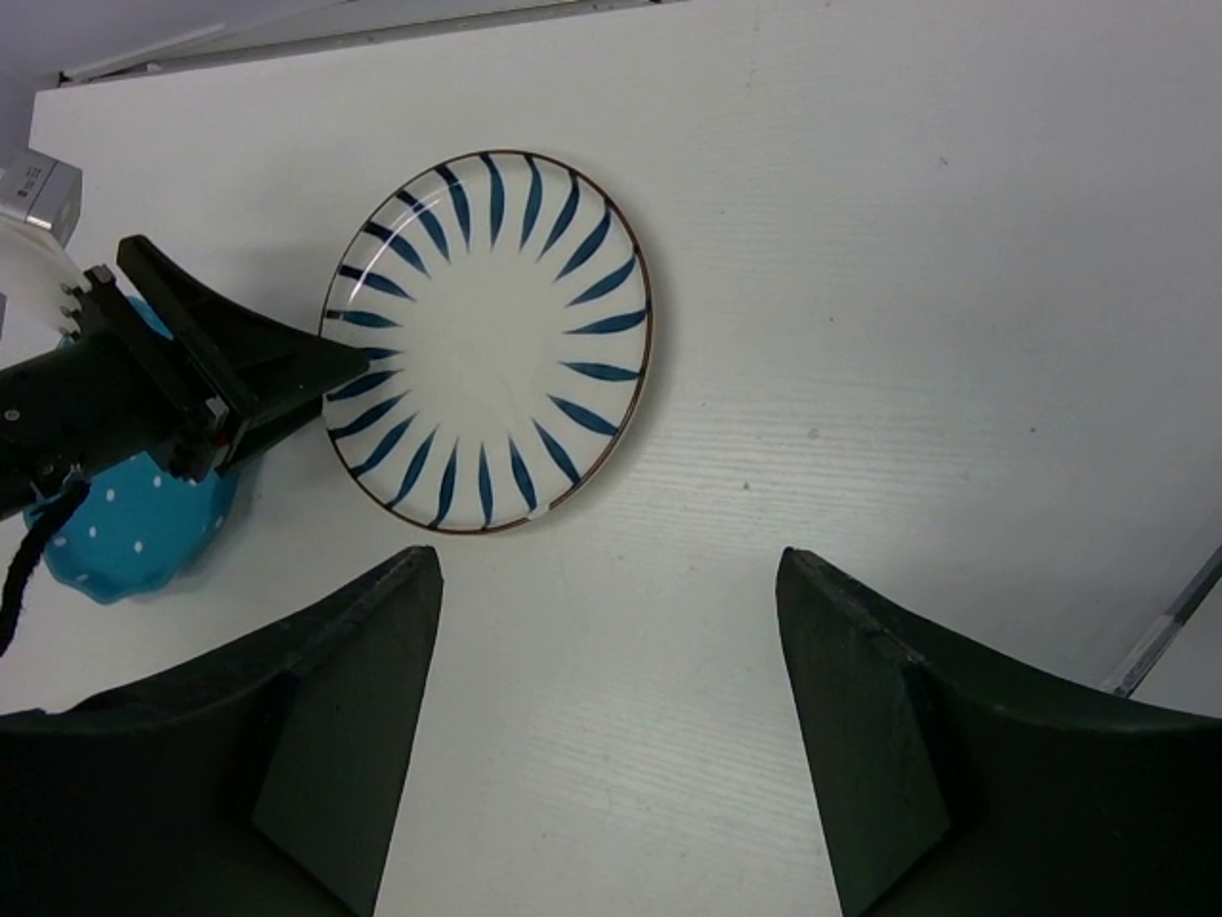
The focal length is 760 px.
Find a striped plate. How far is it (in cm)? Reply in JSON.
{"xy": [489, 291], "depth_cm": 40.2}
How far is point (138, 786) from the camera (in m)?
0.056
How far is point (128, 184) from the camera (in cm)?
53.1
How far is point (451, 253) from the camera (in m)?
0.413
